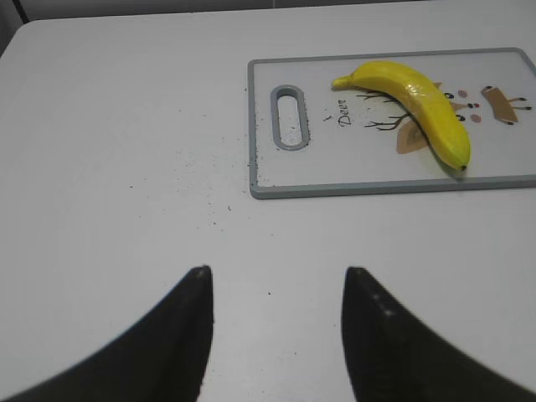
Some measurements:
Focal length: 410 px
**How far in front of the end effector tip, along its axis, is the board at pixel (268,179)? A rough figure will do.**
That'd be 0.30 metres.

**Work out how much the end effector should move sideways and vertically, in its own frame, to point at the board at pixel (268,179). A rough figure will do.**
It's 0.01 metres to the left and 0.07 metres down in the gripper's frame.

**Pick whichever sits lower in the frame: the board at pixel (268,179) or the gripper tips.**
In the frame, the gripper tips appear lower than the board at pixel (268,179).

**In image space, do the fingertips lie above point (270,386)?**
Yes.

